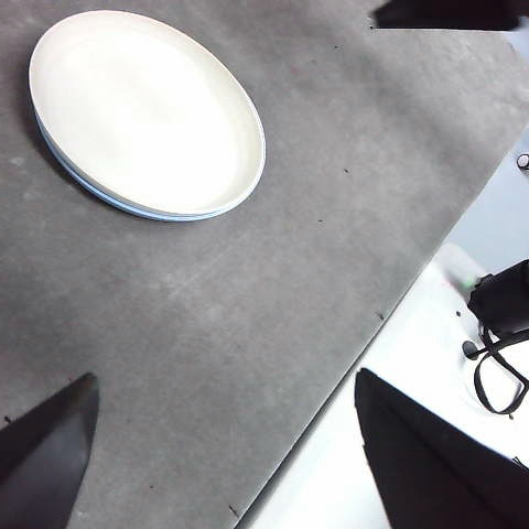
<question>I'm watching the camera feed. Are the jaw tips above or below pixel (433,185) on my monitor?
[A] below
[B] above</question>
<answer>A</answer>
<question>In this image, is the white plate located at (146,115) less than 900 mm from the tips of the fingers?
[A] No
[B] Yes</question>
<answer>B</answer>
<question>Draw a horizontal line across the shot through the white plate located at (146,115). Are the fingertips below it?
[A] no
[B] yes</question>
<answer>B</answer>
